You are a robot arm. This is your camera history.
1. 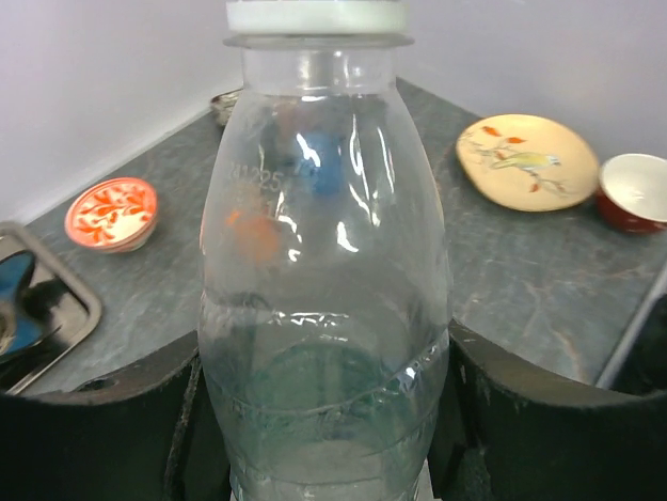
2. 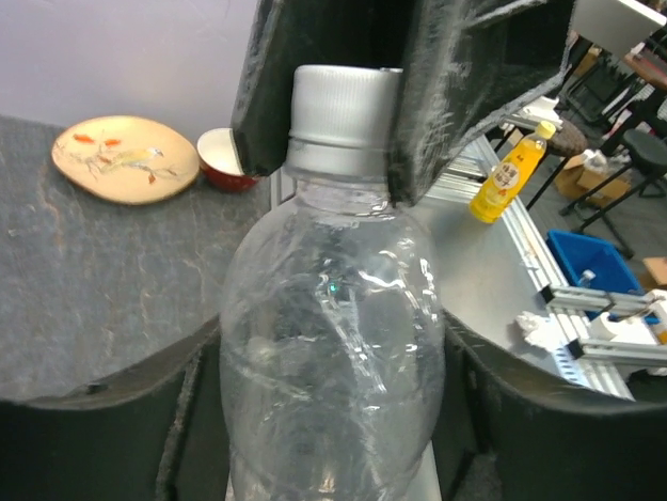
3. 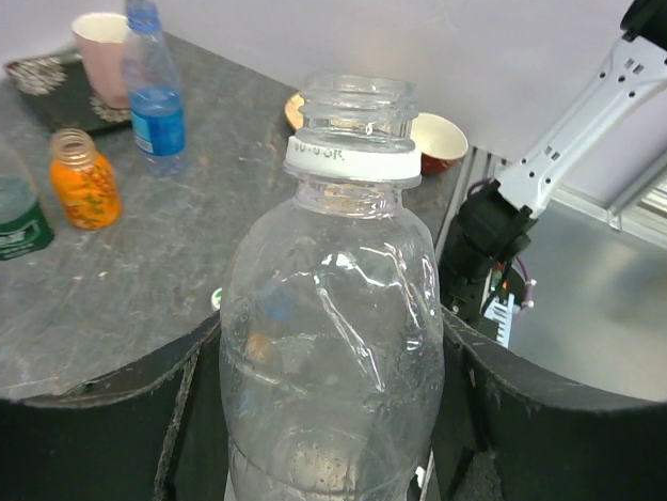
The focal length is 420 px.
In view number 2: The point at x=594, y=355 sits 27.0 inches from the camera.
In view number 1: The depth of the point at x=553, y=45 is 23.7 inches.
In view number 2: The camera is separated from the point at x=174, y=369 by 3.3 inches.
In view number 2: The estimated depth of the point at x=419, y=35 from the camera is 2.9 inches.
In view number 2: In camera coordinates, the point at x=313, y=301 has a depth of 3.4 inches.
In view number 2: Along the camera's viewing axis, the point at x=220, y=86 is 27.8 inches out.
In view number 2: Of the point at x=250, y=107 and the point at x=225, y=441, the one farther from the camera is the point at x=225, y=441.
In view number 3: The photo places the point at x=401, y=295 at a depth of 3.4 inches.
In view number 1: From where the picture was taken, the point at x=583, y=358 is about 18.2 inches away.
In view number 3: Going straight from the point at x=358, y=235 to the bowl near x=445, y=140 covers 26.9 inches.
